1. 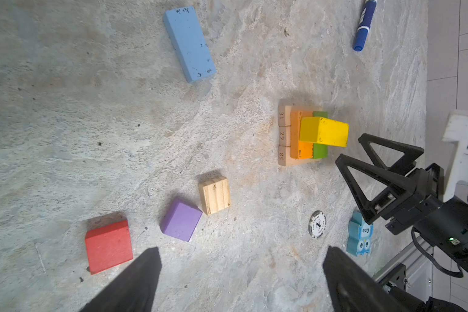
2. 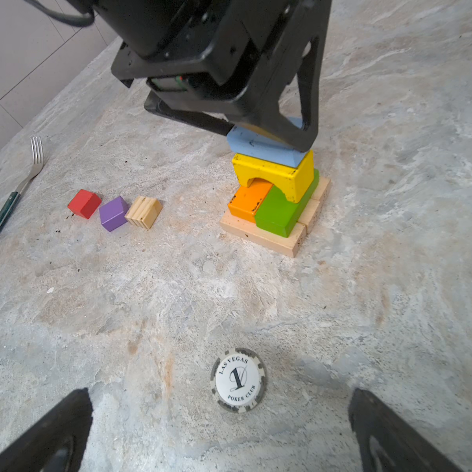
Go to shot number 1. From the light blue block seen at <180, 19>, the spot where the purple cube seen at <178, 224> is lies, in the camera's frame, 0.1 inches to the left, 7.1 inches down and 0.3 inches forward.
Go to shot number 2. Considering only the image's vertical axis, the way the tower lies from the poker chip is up.
